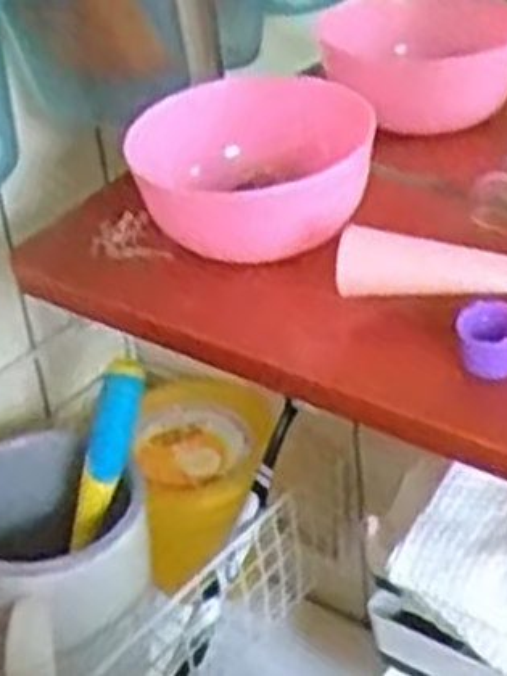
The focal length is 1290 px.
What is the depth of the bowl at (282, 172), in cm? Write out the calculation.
Opposite edges: (124, 159), (372, 159)
True size ≈ 9.0 cm
Size in pixels = 372 - 124 = 248 px
Depth = focal length · true size / size in pixels = 1290 · 9.0 / 248 = 46.8 cm
